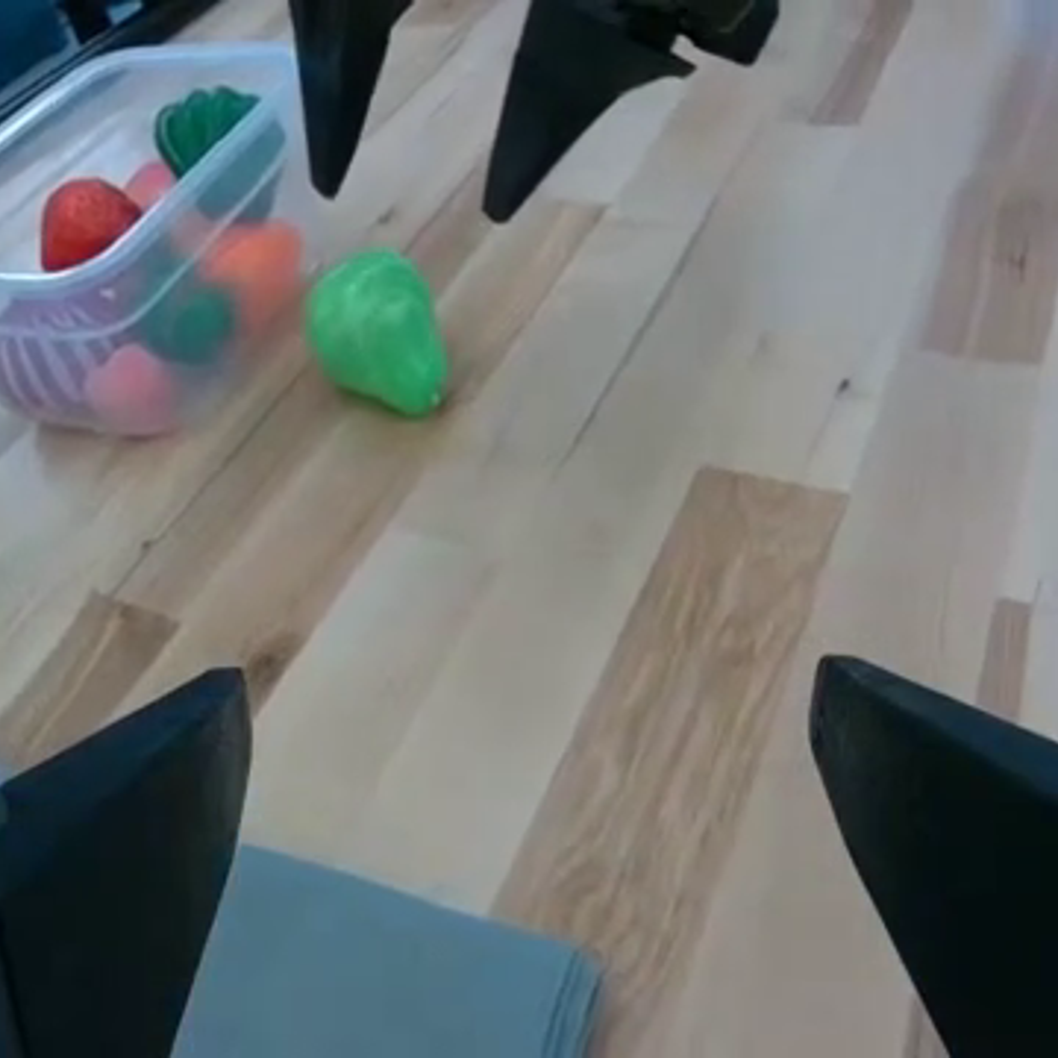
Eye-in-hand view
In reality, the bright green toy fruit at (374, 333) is 5 cm wide.
